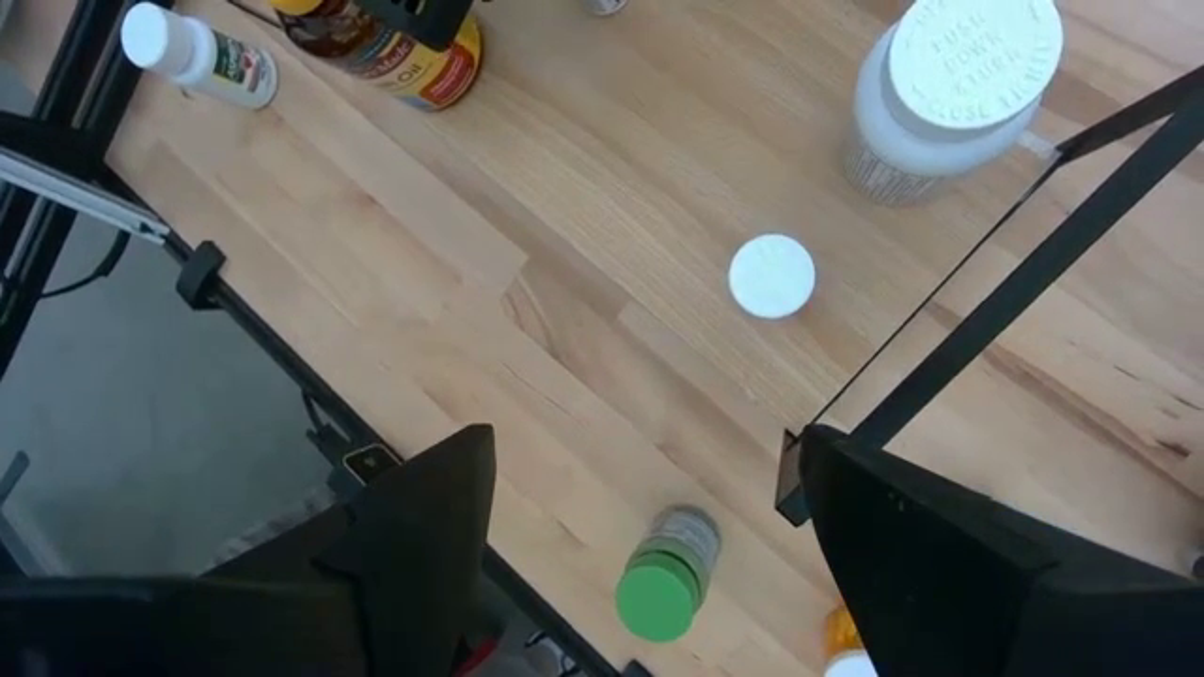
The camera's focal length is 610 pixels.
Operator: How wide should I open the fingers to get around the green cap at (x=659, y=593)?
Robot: Somewhere near 4.1 centimetres.
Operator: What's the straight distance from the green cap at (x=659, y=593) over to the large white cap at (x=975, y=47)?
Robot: Somewhere around 28.5 centimetres.
